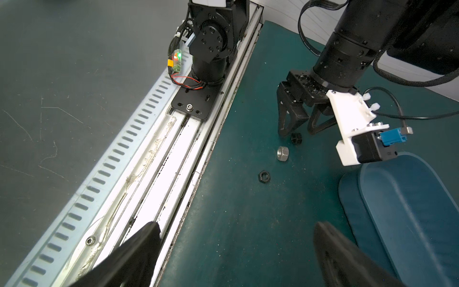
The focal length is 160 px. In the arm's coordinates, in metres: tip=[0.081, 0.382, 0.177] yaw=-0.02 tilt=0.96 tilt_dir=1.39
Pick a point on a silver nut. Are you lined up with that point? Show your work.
Silver nut: pixel (282, 153)
Going straight down, the gripper lands at: (209, 230)
Error right in the picture ~ 0.127 m
Error up in the picture ~ 0.121 m
Picture right, in the arm's axes = (cos(yaw), sin(yaw)) = (cos(-0.02), sin(-0.02)) = (1.000, -0.020)
Picture up, in the arm's axes = (-sin(yaw), cos(yaw)) = (0.020, 1.000)
Move = error right * picture right + error up * picture up = 0.127 * (1.000, -0.020) + 0.121 * (0.020, 1.000) = (0.129, 0.118) m
Goal = tip + move = (0.081, 0.382) + (0.129, 0.118) = (0.210, 0.500) m
Distance to move = sqrt(0.129**2 + 0.118**2) = 0.175 m
Lined up (within 0.02 m)? 0.175 >= 0.02, so no
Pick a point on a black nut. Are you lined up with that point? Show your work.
Black nut: pixel (296, 137)
Going straight down, the gripper lands at: (209, 230)
Error right in the picture ~ 0.166 m
Error up in the picture ~ 0.160 m
Picture right, in the arm's axes = (cos(yaw), sin(yaw)) = (cos(-0.02), sin(-0.02)) = (1.000, -0.020)
Picture up, in the arm's axes = (-sin(yaw), cos(yaw)) = (0.020, 1.000)
Move = error right * picture right + error up * picture up = 0.166 * (1.000, -0.020) + 0.160 * (0.020, 1.000) = (0.169, 0.157) m
Goal = tip + move = (0.081, 0.382) + (0.169, 0.157) = (0.250, 0.539) m
Distance to move = sqrt(0.169**2 + 0.157**2) = 0.231 m
Lined up (within 0.02 m)? 0.231 >= 0.02, so no
